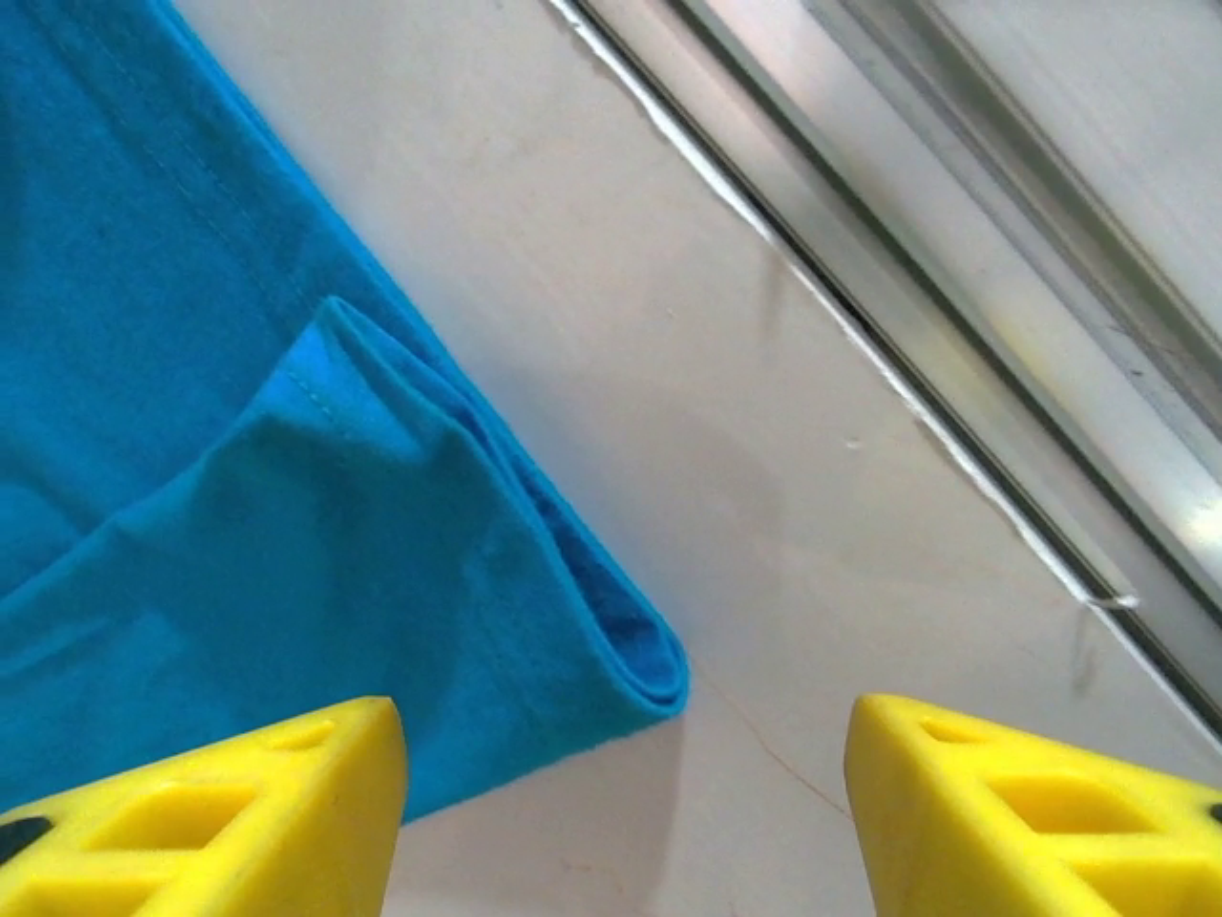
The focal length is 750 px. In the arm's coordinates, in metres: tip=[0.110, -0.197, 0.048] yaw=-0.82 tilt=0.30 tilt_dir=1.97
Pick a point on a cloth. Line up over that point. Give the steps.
Cloth: pixel (273, 516)
Where the gripper would land: (683, 596)
Error right in the image ≈ -0.073 m
Error up in the image ≈ 0.011 m
Image right, in the arm's axes = (cos(yaw), sin(yaw)) = (cos(-0.82), sin(-0.82)) = (0.682, -0.731)
Image up, in the arm's axes = (-sin(yaw), cos(yaw)) = (0.731, 0.682)
Move = error right * image right + error up * image up = -0.073 * (0.682, -0.731) + 0.011 * (0.731, 0.682) = (-0.042, 0.061) m
Target = tip + move = (0.110, -0.197) + (-0.042, 0.061) = (0.068, -0.136) m
Distance to move = sqrt((-0.042)^2 + 0.061^2) = 0.074 m
Lined up to begin with (within 0.02 m)? 0.074 >= 0.02, so no
